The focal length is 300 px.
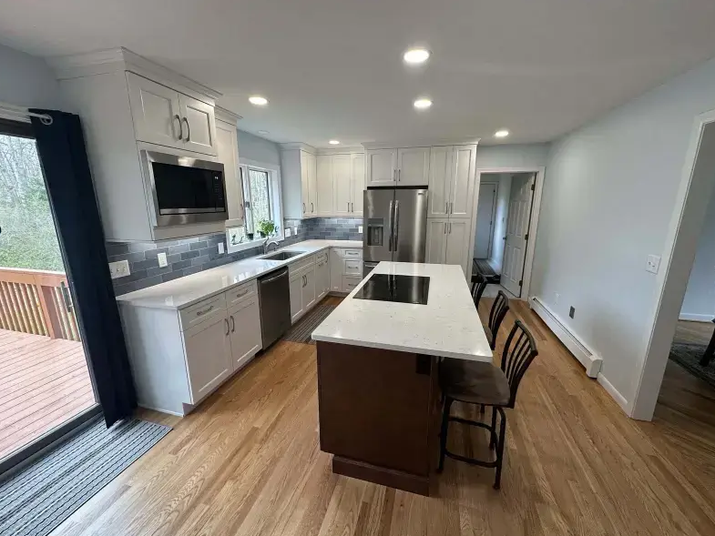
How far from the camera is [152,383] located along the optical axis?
7.31 feet

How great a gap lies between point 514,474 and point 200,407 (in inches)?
88.1

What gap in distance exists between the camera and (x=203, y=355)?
2252mm

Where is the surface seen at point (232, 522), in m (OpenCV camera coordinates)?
(-0.63, 1.28, 1.49)

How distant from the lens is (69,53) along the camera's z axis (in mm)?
1690

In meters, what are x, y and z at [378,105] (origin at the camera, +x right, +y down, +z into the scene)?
(0.18, -1.43, 2.60)

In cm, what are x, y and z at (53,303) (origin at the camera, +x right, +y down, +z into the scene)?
(-230, 27, 223)

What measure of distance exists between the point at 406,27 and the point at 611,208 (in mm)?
2453

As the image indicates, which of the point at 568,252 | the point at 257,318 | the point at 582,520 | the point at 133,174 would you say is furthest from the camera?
the point at 568,252

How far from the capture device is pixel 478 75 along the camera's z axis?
1988 mm

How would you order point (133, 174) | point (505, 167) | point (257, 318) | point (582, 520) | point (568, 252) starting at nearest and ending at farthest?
point (582, 520), point (133, 174), point (257, 318), point (568, 252), point (505, 167)

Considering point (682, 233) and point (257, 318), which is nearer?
point (682, 233)

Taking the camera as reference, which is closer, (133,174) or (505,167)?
(133,174)

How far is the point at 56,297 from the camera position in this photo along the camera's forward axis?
2.18m

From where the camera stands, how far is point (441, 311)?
1.85m

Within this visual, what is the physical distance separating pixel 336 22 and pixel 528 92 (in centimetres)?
169

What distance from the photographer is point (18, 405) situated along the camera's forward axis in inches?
83.0

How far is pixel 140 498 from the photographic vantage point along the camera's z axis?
160 cm

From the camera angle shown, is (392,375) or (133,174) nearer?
(392,375)

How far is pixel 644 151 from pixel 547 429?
2.21 meters

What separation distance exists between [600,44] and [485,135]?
2.28m

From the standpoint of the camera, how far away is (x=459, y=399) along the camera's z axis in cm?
157

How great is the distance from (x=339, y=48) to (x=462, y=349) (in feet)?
5.62
